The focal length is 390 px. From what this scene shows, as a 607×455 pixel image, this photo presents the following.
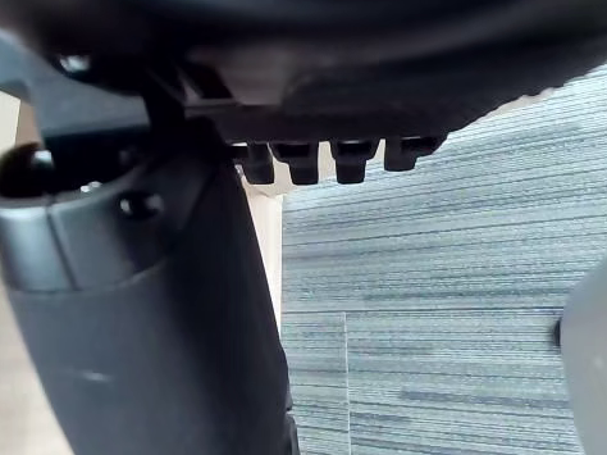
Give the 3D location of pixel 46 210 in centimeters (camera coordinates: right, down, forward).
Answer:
(-2.9, -0.2, 4.3)

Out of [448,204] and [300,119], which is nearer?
[300,119]

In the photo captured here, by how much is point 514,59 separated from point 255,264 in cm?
5.0

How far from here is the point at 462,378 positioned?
0.52 m

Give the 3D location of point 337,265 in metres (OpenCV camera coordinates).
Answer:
(0.056, 0.063, 0.621)

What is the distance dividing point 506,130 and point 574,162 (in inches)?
3.86

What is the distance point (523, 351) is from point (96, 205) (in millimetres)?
577

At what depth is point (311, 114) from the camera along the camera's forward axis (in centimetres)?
6.2

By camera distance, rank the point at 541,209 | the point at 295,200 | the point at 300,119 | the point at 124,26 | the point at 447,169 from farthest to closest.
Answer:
the point at 295,200 > the point at 447,169 > the point at 541,209 > the point at 300,119 > the point at 124,26

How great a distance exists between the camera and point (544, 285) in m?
0.51

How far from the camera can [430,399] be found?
53.1 cm

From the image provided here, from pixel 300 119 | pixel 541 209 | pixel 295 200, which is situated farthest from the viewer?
pixel 295 200

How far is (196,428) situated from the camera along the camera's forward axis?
0.06 meters

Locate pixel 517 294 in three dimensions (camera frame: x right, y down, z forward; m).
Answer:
(0.290, 0.090, 0.516)

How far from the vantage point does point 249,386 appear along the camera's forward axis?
0.06 metres

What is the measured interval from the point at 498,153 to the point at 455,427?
389 mm

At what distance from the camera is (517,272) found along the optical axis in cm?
52.1

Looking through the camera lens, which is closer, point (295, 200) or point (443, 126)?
point (443, 126)

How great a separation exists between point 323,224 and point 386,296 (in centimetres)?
15.6

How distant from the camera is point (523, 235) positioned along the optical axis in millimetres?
527

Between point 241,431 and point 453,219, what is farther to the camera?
point 453,219

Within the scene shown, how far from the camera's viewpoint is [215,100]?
0.184 ft

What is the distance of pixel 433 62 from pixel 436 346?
0.56 metres
